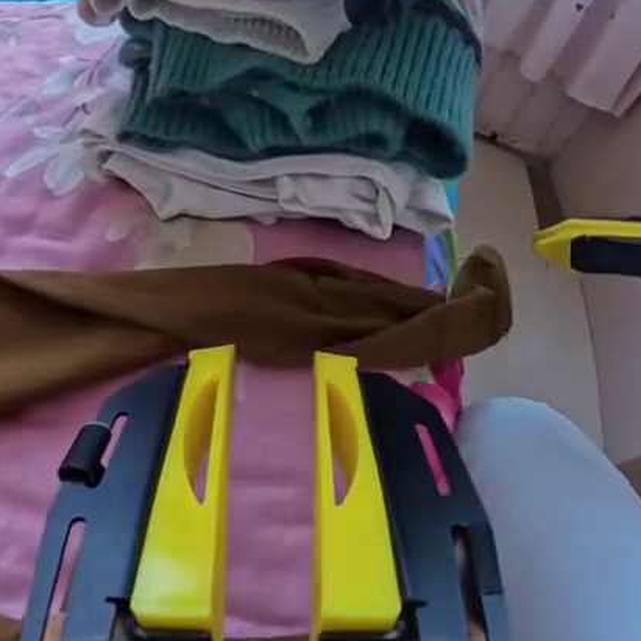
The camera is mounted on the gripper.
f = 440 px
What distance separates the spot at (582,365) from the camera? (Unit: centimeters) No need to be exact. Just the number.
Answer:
151
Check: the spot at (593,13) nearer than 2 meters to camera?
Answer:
yes
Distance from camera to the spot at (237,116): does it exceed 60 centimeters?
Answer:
no
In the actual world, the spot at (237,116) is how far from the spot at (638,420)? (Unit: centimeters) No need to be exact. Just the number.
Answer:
160
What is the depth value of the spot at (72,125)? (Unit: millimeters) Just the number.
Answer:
339
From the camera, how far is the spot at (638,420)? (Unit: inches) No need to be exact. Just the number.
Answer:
50
